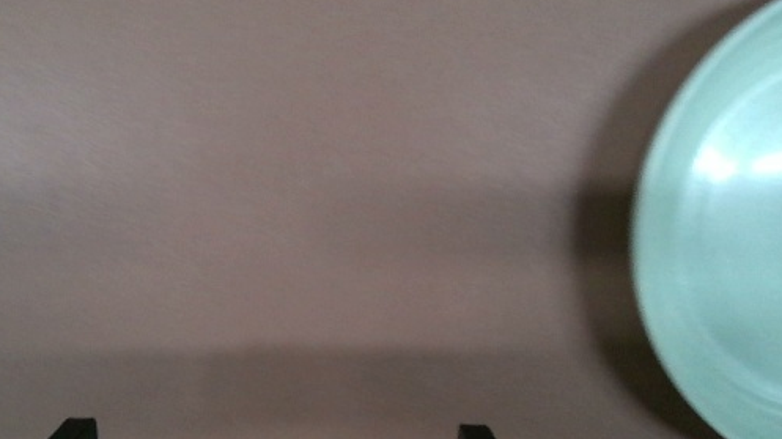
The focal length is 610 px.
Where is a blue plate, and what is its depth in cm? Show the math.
Position in the image: (726, 192)
Edge pixels: (723, 40), (723, 436)
Size in pixels = 436 - 40 = 396 px
Actual size ≈ 14.8 cm
Distance from the camera = focal length · actual size / size in pixels = 610 · 14.8 / 396 = 22.8 cm
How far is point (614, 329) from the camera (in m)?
0.254
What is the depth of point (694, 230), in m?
0.241
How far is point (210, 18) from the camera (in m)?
0.245
